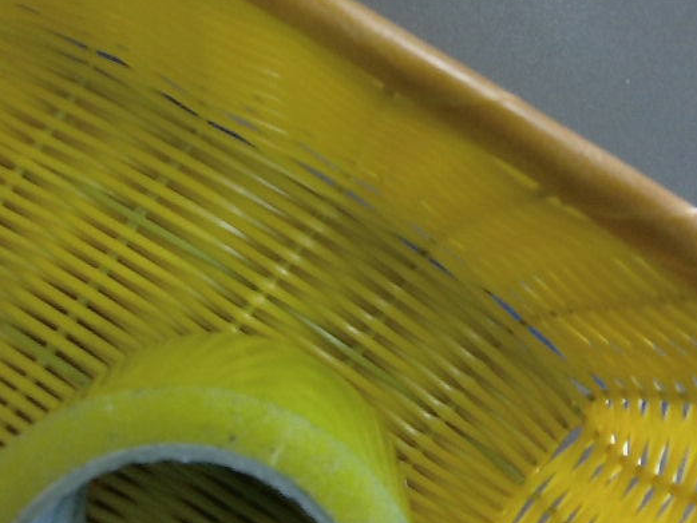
the surface at (x=114, y=142) ↔ the surface at (x=530, y=336) distance	131 mm
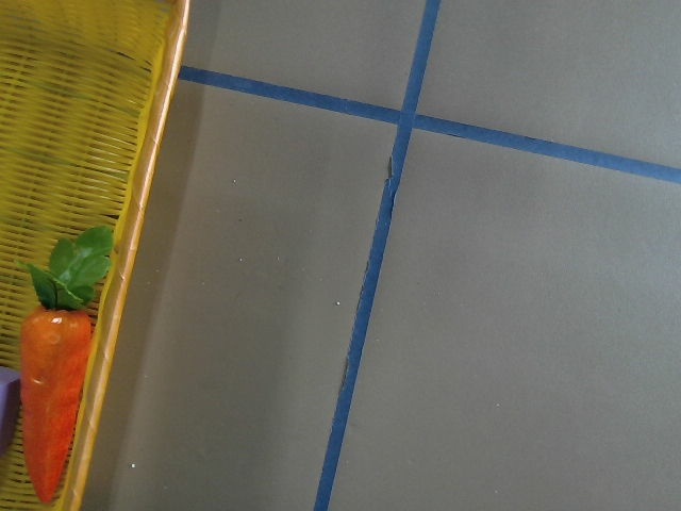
the surface at (x=249, y=137) ↔ the surface at (x=349, y=249) distance	109 mm
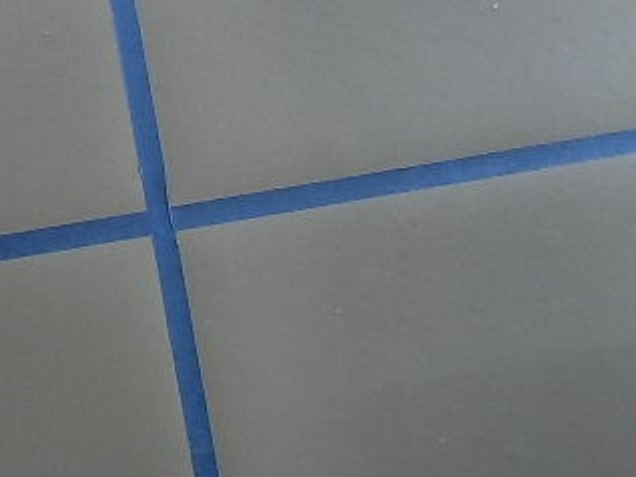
the surface at (x=201, y=151) ↔ the surface at (x=622, y=19) distance	213 mm
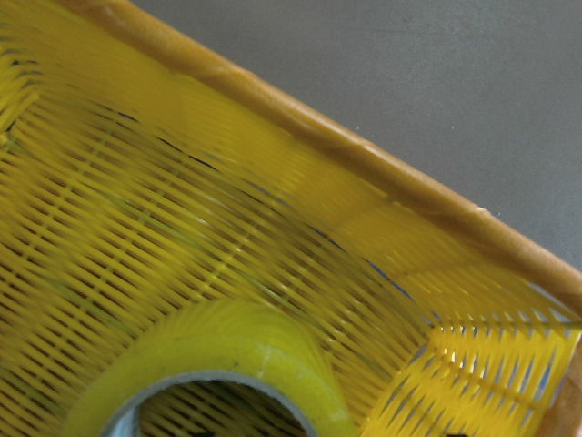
the surface at (x=514, y=240) ↔ the surface at (x=202, y=130) distance	121 mm
